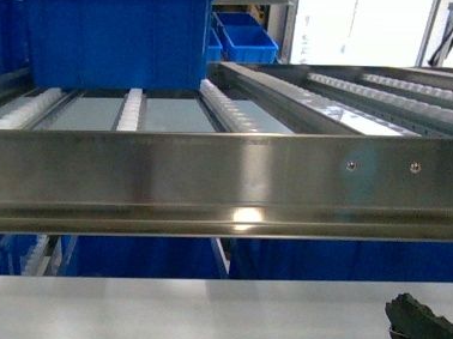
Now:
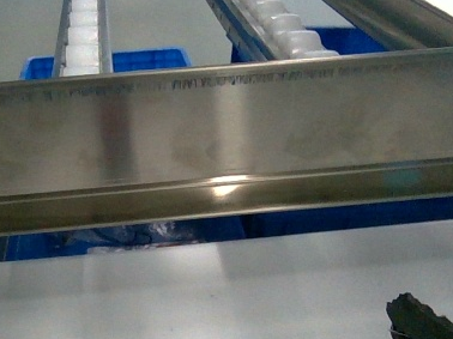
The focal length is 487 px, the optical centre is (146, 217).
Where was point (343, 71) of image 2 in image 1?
[273, 140]
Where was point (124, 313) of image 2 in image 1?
[131, 311]
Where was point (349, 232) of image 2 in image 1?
[305, 281]
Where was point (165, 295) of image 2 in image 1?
[163, 304]
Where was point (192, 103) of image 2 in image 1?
[184, 152]
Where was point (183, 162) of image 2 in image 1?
[178, 191]
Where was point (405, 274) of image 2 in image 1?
[344, 309]
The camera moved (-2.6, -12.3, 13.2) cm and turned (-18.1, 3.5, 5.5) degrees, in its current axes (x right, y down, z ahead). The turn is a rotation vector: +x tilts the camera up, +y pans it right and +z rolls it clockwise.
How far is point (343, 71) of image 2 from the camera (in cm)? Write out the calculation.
Match in image 1: (273, 140)
Lens distortion: small
Corrected for the turn = (273, 140) rotated by (18.1, -3.5, -5.5) degrees = (237, -42)
Shift in y = -42 - 71 = -113 px
Pixels from centre = -42 - 217 = -259 px
Depth = (focal length × move down - pixels from centre × move ahead) / shift = (487 × (-12.3) - (-259) × 13.2) / (-113) = (-5990.1 - (-3418.8)) / (-113) = -2571.3 / (-113) = 22.8 cm
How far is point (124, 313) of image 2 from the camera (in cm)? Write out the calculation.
Match in image 1: (131, 311)
Lens distortion: small
Corrected for the turn = (131, 311) rotated by (18.1, -3.5, -5.5) degrees = (103, 158)
Shift in y = 158 - 313 = -155 px
Pixels from centre = 158 - 217 = -59 px
Depth = (focal length × move down - pixels from centre × move ahead) / shift = (487 × (-12.3) - (-59) × 13.2) / (-155) = (-5990.1 - (-778.8)) / (-155) = -5211.3 / (-155) = 33.6 cm
